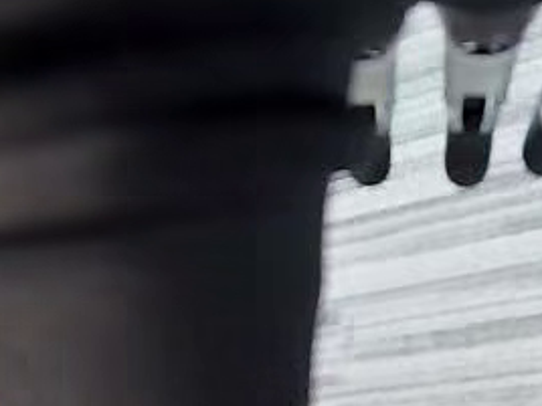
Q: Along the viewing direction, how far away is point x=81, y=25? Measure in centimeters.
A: 4.4 cm
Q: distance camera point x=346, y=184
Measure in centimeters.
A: 66.1 cm
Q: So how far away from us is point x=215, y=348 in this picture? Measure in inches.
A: 1.9 in
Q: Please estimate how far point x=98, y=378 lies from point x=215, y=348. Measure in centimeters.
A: 0.9 cm
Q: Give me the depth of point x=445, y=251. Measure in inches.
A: 22.4 in
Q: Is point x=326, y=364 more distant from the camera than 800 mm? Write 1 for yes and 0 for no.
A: 0
